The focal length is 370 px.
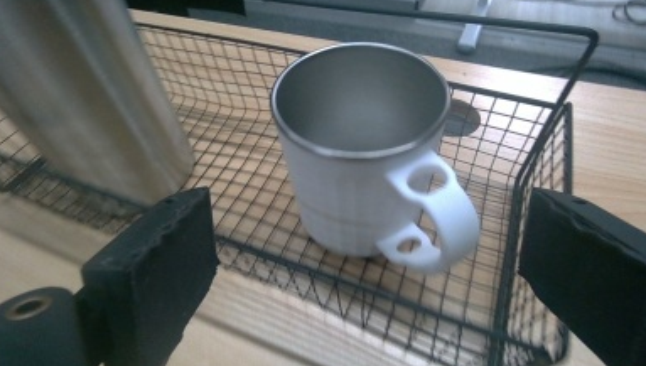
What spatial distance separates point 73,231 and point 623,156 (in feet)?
1.345

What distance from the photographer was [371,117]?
0.738 ft

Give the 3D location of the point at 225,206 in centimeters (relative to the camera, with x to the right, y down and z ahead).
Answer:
(-7.1, 1.7, 26.8)

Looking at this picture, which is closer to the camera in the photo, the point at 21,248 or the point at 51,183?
the point at 21,248

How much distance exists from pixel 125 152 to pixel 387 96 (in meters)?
0.167

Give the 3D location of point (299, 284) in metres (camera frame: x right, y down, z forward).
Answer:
(-0.014, 0.062, 0.226)

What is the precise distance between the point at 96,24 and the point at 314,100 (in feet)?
0.387

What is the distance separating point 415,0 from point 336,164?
1.682m

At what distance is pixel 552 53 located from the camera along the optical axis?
1.423 metres

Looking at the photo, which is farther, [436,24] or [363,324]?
[436,24]

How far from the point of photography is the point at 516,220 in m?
0.238

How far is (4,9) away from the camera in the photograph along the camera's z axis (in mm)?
162

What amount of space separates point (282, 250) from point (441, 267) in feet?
0.367

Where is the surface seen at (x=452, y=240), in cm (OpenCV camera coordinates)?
(5.4, 2.4, 15.0)

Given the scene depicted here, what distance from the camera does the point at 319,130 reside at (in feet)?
0.741

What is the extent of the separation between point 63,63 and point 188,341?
0.529 feet

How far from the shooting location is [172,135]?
10.31 inches

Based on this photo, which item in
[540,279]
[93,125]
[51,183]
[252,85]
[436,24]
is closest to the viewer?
[540,279]

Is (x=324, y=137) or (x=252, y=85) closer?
(x=324, y=137)

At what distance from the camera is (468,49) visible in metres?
1.433

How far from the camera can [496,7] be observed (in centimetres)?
164.9

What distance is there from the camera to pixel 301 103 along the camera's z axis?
0.208 meters

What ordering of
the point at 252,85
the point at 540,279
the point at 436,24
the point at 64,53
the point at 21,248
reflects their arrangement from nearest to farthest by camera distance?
1. the point at 540,279
2. the point at 64,53
3. the point at 21,248
4. the point at 252,85
5. the point at 436,24
